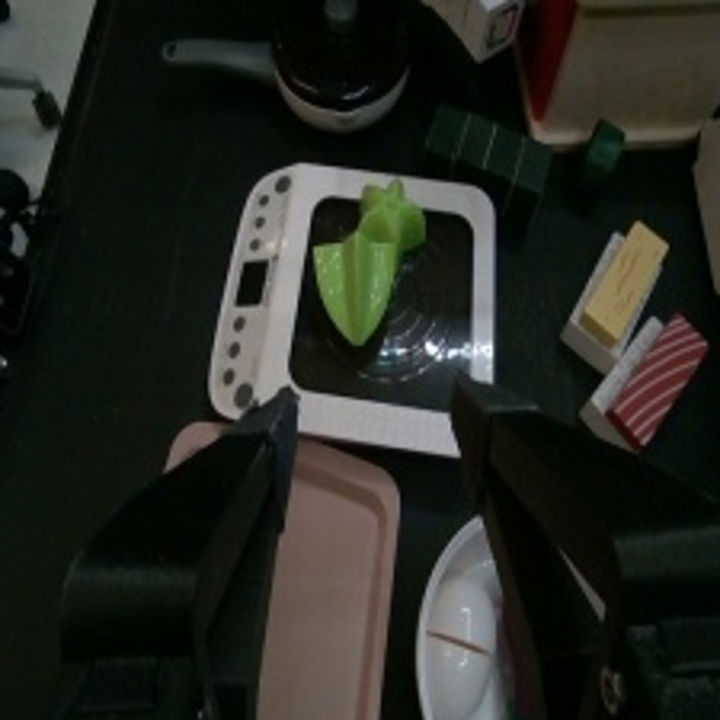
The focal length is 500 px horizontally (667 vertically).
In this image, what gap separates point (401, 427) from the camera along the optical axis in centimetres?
30.6

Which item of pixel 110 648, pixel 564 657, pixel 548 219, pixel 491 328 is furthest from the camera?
pixel 548 219

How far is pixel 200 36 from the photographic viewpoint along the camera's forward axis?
0.46 m

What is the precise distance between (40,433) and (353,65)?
304mm

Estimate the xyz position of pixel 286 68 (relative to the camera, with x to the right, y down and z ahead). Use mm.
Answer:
(-59, -174, 394)

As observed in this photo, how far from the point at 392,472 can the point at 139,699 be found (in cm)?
26.6

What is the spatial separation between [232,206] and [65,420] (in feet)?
0.55

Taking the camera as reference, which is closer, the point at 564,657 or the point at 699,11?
the point at 564,657

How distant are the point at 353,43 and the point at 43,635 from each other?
0.38 m

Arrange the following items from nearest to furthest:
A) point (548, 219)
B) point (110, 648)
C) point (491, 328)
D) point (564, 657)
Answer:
point (110, 648) < point (564, 657) < point (491, 328) < point (548, 219)

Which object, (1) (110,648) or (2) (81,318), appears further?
(2) (81,318)

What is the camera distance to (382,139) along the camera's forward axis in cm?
42.0

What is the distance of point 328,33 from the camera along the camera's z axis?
401 mm

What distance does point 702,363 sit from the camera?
361 mm

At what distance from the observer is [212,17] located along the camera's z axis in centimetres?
46.6

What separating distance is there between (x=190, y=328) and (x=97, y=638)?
30.3 centimetres

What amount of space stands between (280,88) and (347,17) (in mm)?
69

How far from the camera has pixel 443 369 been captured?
1.050 feet

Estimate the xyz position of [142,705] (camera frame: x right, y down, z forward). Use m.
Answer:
(-0.030, 0.036, 0.069)

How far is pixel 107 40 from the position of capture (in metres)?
0.45

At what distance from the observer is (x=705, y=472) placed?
1.098 feet

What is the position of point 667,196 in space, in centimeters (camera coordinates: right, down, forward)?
(25.0, -10.0, 40.7)
